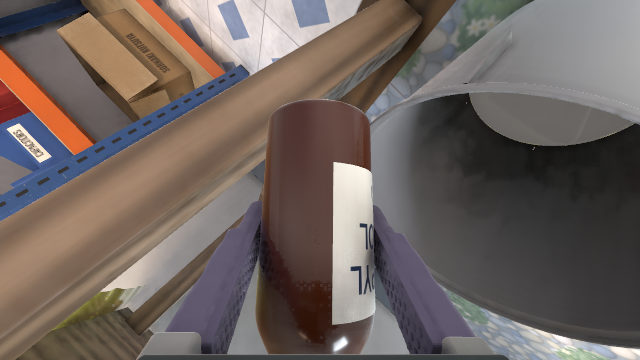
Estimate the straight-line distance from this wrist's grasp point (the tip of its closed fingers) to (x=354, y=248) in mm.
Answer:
58

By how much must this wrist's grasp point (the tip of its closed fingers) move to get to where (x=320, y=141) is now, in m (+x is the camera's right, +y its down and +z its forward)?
(0.003, -0.041, -0.049)

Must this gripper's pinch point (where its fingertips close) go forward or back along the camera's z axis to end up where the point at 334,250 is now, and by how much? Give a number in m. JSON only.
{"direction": "back", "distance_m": 0.058}

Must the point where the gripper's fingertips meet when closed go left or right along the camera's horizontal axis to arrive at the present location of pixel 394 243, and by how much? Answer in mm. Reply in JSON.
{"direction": "right", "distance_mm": 38}

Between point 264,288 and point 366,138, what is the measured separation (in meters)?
0.088

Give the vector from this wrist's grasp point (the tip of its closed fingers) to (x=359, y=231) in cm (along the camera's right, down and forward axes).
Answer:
(2.1, 0.1, -5.0)

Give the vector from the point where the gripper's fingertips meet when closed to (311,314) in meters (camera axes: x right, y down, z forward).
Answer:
(0.000, 0.032, -0.064)

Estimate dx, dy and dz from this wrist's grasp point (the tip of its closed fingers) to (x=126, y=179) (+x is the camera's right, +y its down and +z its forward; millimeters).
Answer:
(-138, -23, 18)

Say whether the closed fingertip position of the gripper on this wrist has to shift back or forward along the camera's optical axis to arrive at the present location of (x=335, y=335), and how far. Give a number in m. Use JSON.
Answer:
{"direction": "back", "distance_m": 0.064}

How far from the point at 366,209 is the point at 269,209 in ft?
0.153

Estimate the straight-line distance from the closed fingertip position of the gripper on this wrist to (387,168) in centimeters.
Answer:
16.1

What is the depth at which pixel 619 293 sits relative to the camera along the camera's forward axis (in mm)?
196

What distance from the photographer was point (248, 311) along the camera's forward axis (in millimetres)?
923

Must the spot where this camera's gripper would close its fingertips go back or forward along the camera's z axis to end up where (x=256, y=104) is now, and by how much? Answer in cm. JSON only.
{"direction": "forward", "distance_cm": 7.2}

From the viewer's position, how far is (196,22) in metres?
0.782

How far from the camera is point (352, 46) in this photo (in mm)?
305

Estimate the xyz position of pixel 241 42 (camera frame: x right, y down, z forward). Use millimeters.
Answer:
(-216, -378, 697)

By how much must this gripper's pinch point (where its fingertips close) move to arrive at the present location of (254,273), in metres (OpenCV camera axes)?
(-0.248, 0.335, 0.805)

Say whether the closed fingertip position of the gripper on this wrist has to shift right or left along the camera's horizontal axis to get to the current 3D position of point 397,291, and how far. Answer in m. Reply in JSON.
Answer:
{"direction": "right", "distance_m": 0.033}

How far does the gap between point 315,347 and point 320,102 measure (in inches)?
4.19
